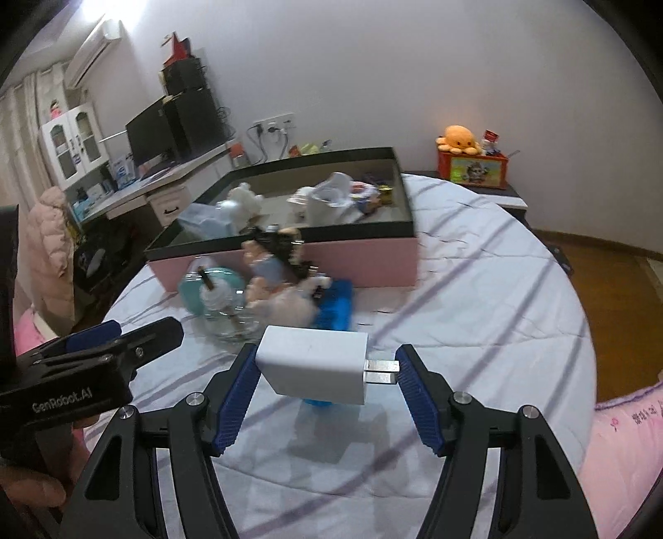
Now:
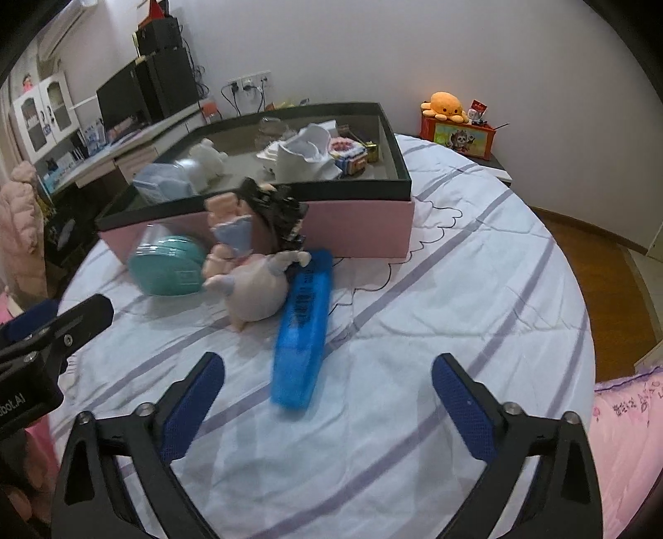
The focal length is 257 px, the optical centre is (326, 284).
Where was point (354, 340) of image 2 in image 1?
[372, 351]
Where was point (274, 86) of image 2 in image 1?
[297, 127]
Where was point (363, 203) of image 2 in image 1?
[377, 240]
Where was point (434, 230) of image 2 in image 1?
[441, 261]
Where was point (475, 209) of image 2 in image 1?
[479, 239]
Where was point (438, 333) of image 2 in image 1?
[444, 344]
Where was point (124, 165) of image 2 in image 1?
[155, 201]
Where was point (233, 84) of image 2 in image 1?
[258, 125]
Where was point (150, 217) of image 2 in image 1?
[195, 251]
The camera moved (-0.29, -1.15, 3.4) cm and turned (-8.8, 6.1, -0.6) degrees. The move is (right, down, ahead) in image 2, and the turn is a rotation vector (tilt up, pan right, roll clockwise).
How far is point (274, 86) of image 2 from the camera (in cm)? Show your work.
In image 1: (297, 127)
Lens distortion: too large to triangulate
Depth ~ 99.0 cm
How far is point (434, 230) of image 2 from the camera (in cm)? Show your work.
In image 1: (441, 261)
Lens distortion: too large to triangulate
Depth ~ 18.7 cm
